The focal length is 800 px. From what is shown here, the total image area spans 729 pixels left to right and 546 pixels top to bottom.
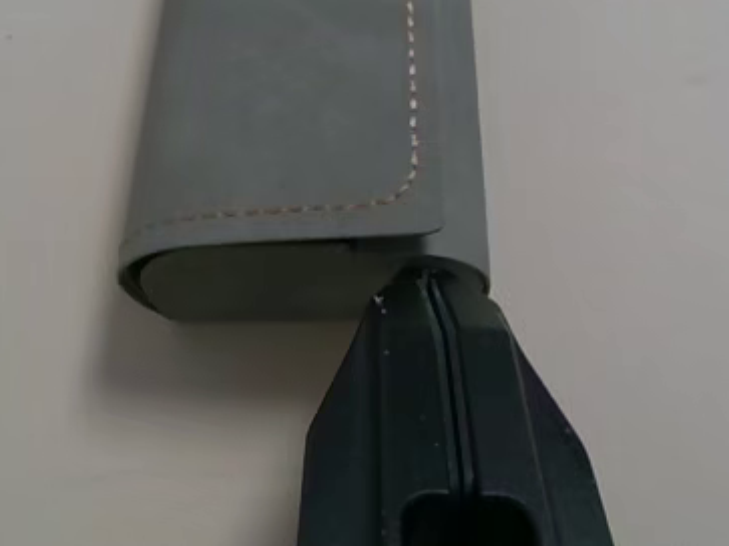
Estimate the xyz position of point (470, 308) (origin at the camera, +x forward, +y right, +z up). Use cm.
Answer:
(10.9, 1.4, -0.5)

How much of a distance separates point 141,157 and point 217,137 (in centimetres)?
1.7

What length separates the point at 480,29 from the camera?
17.9 cm

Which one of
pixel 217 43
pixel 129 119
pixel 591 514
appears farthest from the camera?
pixel 129 119

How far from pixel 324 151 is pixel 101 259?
5.9cm

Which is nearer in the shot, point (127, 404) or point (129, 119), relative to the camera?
point (127, 404)

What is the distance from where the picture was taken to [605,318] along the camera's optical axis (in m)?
0.149

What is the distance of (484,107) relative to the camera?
170 millimetres

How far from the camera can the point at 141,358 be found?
0.483 feet

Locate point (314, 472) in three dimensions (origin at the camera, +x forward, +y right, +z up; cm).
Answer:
(8.8, -0.6, -2.2)

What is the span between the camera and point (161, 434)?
0.141 m

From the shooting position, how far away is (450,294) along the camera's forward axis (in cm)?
11.3

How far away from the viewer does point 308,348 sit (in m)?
0.147

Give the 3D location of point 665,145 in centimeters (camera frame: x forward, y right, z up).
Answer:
(16.5, 6.3, 2.7)

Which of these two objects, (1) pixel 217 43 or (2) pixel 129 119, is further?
(2) pixel 129 119

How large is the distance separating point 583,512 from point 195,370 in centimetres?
8.5

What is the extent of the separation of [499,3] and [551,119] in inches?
1.35

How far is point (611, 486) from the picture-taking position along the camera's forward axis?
136 millimetres

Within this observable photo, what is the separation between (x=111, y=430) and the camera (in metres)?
0.142

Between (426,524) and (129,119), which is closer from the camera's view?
(426,524)

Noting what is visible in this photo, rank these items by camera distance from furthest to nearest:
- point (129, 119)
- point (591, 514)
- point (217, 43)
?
point (129, 119), point (217, 43), point (591, 514)

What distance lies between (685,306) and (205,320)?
0.090 metres

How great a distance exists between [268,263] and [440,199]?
30mm
